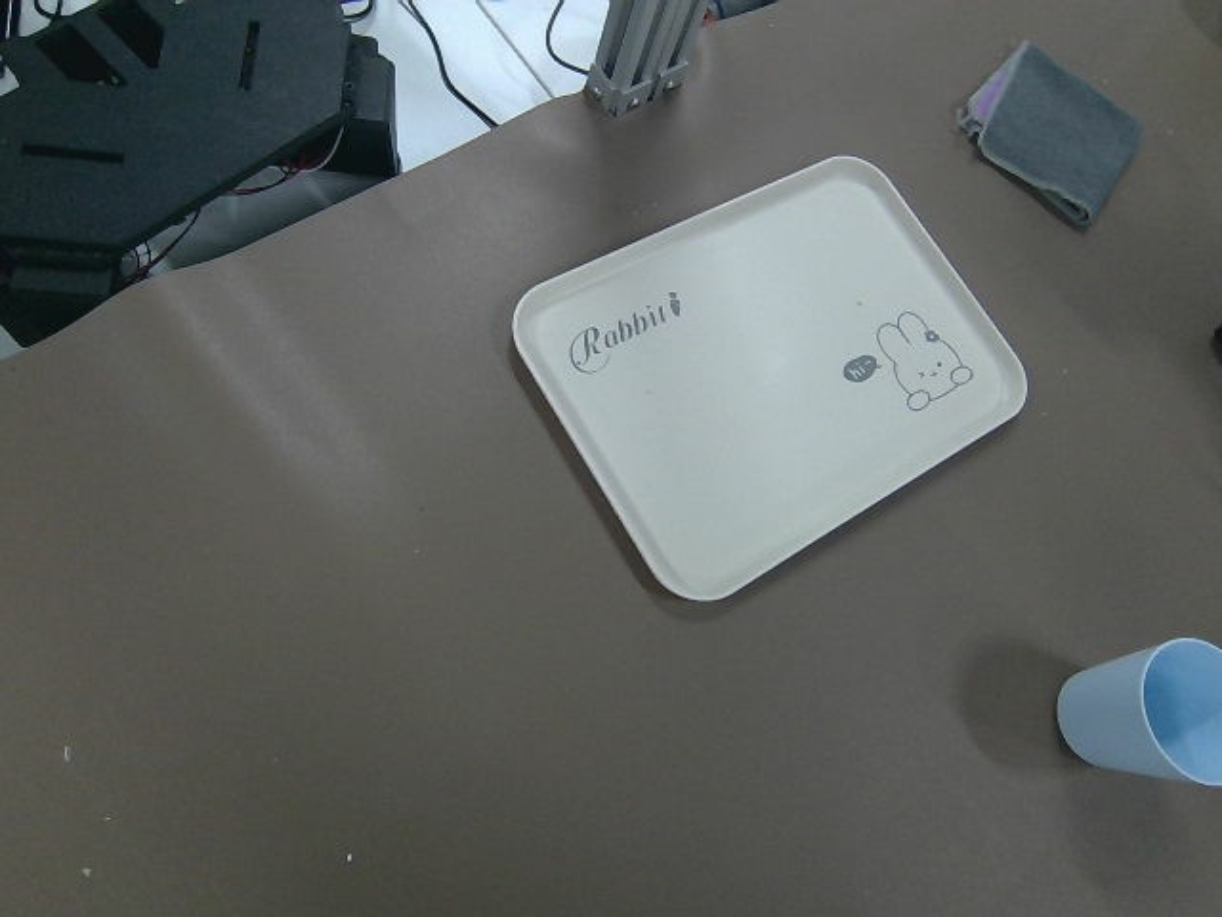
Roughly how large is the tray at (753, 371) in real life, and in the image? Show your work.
True size ≈ 22.3 cm
Edge pixels: (683, 222), (862, 509)
Size in pixels = sqrt((862 - 683)^2 + (509 - 222)^2) = 338 px
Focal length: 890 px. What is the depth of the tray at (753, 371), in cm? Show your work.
Distance = focal length * true size / size in pixels = 890 * 22.3 / 338 = 58.7 cm
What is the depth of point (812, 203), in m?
0.63
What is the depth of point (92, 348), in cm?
48.6
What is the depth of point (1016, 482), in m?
0.59
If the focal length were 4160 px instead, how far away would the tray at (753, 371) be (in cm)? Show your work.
Distance = focal length * true size / size in pixels = 4160 * 22.3 / 338 = 274.5 cm
